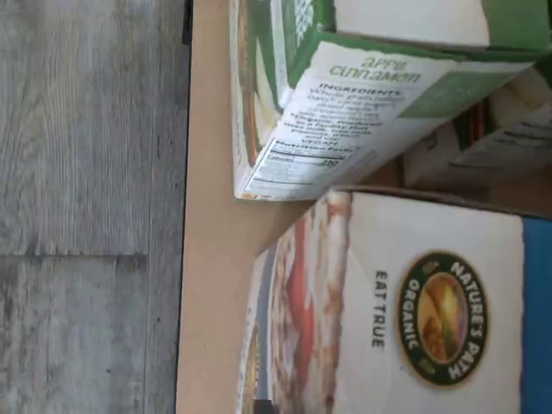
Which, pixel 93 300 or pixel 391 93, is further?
pixel 93 300

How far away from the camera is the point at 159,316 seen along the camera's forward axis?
1.239 feet

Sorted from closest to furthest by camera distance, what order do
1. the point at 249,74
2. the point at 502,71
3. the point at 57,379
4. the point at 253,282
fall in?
1. the point at 502,71
2. the point at 249,74
3. the point at 253,282
4. the point at 57,379

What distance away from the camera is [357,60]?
13.6 cm

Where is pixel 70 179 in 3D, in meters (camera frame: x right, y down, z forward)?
(-0.157, -0.027, 0.385)

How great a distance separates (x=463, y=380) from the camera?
11.6 cm

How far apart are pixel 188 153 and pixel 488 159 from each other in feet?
0.574

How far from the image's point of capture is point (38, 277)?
36.9 centimetres

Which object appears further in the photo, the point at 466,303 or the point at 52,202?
the point at 52,202

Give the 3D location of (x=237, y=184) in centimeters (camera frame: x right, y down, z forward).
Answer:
(-2.6, -1.8, 29.5)

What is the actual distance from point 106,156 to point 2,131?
0.248 ft

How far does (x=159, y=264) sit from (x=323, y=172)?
18.6 cm

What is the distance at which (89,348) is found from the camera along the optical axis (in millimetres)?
366

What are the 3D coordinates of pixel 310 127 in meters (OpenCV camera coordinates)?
(0.010, -0.032, 0.185)

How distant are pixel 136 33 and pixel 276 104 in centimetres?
28.6

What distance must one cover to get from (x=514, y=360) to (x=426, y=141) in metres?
0.201

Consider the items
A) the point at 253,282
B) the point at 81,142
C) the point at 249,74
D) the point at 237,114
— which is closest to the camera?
the point at 249,74

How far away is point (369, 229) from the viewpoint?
116 mm

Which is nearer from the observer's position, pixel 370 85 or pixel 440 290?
pixel 440 290

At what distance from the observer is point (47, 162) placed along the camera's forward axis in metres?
0.385

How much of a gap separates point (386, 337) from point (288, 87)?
0.082 m

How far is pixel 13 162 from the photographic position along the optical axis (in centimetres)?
38.1

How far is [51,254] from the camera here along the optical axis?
373 mm
